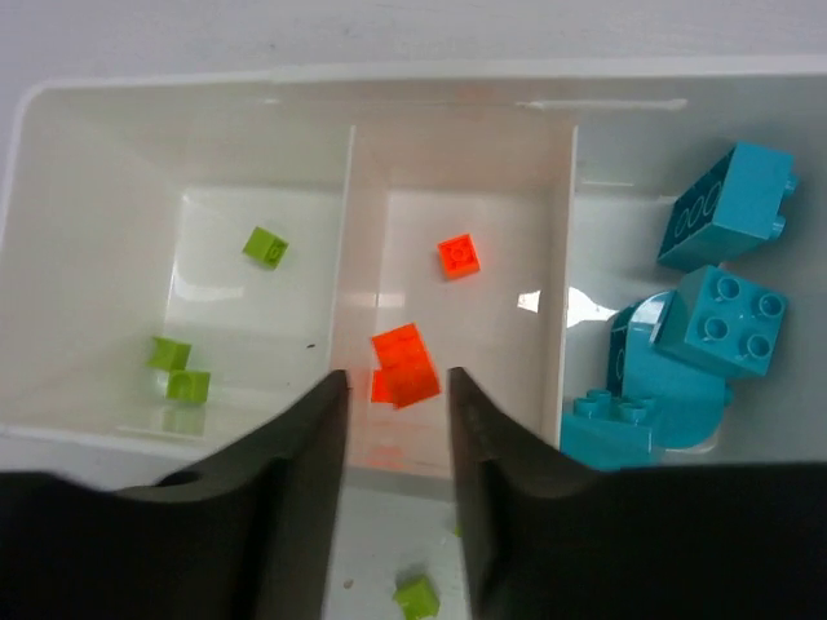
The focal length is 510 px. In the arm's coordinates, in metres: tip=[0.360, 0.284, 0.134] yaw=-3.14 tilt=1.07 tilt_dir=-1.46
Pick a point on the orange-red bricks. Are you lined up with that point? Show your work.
Orange-red bricks: pixel (405, 367)
Spot straight below the gripper: (409, 382)
Gap right in the picture ≈ -0.002 m
Gap up in the picture ≈ 0.005 m
Picture right, in the arm's axes = (cos(yaw), sin(yaw)) = (cos(-3.14), sin(-3.14)) = (-1.000, -0.002)
Picture up, in the arm's axes = (-sin(yaw), cos(yaw)) = (0.002, -1.000)
Move = gap right × picture right + gap up × picture up = -0.002 × (-1.000, -0.002) + 0.005 × (0.002, -1.000) = (0.002, -0.005) m
New position = tip + move = (0.360, 0.284) + (0.002, -0.005) = (0.362, 0.279) m
Length of the move = √(0.002² + (-0.005)²) = 0.005 m
Lined up (within 0.02 m)? 0.005 < 0.02, so yes
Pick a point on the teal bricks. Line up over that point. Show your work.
Teal bricks: pixel (716, 317)
Spot straight below the gripper: (409, 382)
Gap right in the picture ≈ 0.104 m
Gap up in the picture ≈ 0.022 m
Picture right, in the arm's axes = (cos(yaw), sin(yaw)) = (cos(-3.14), sin(-3.14)) = (-1.000, -0.002)
Picture up, in the arm's axes = (-sin(yaw), cos(yaw)) = (0.002, -1.000)
Move = gap right × picture right + gap up × picture up = 0.104 × (-1.000, -0.002) + 0.022 × (0.002, -1.000) = (-0.104, -0.022) m
New position = tip + move = (0.360, 0.284) + (-0.104, -0.022) = (0.256, 0.262) m
Length of the move = √((-0.104)² + (-0.022)²) = 0.106 m
Lined up before the move (within 0.02 m)? 0.106 ≥ 0.02, so no
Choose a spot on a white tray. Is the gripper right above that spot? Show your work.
White tray: pixel (194, 136)
Spot straight below the gripper: (409, 382)
Gap right in the picture ≈ -0.105 m
Gap up in the picture ≈ 0.114 m
Picture right, in the arm's axes = (cos(yaw), sin(yaw)) = (cos(-3.14), sin(-3.14)) = (-1.000, -0.002)
Picture up, in the arm's axes = (-sin(yaw), cos(yaw)) = (0.002, -1.000)
Move = gap right × picture right + gap up × picture up = -0.105 × (-1.000, -0.002) + 0.114 × (0.002, -1.000) = (0.105, -0.114) m
New position = tip + move = (0.360, 0.284) + (0.105, -0.114) = (0.465, 0.170) m
Length of the move = √(0.105² + (-0.114)²) = 0.155 m
Lined up (within 0.02 m)? 0.155 ≥ 0.02, so no
